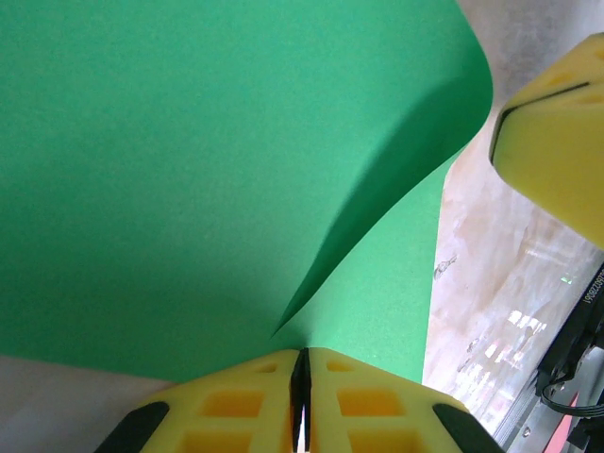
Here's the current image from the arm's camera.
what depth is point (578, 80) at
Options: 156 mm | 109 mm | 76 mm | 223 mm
76 mm
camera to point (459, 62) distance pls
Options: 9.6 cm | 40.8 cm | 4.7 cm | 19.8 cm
9.6 cm
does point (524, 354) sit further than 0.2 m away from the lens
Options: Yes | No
Yes
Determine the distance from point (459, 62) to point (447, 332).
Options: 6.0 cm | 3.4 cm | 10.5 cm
10.5 cm
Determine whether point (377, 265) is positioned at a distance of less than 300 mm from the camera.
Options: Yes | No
Yes
